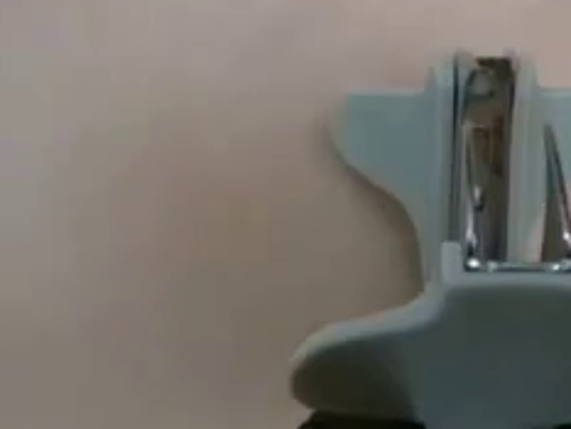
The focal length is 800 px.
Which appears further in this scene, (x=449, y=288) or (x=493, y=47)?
(x=493, y=47)

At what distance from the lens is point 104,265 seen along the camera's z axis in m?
0.11

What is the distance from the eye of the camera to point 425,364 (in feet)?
0.24

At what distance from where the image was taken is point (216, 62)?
4.46 inches

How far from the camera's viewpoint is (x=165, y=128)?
0.372 feet

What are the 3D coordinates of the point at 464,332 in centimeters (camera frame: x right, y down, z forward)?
(1.6, 1.1, 7.1)

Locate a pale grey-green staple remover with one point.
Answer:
(496, 261)

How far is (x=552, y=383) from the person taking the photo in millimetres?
74

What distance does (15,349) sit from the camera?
0.373 ft

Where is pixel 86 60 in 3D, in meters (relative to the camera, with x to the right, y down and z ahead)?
(-0.026, -0.021, 0.111)

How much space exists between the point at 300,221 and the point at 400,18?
0.03 meters

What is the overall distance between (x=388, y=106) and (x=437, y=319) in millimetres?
48

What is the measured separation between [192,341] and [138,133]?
30mm

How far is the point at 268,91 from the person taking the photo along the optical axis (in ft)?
0.38

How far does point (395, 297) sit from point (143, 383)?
0.126ft

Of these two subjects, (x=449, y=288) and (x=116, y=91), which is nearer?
(x=449, y=288)

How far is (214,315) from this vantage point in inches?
4.58
